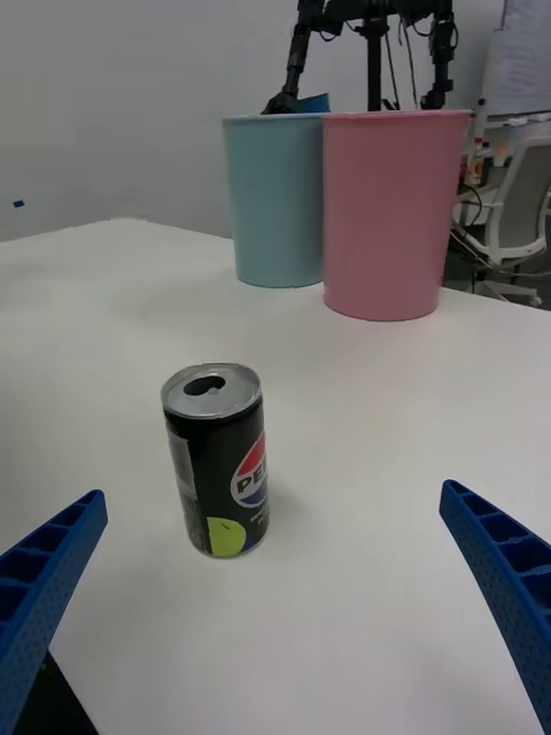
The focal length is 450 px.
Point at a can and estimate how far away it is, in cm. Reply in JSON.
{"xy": [216, 457], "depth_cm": 22.5}
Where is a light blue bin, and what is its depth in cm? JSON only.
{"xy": [276, 196], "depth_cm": 59.3}
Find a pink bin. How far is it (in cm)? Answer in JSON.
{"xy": [386, 211], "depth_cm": 47.9}
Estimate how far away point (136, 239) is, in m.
0.940
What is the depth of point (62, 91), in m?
1.410
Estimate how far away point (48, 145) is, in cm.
143.1
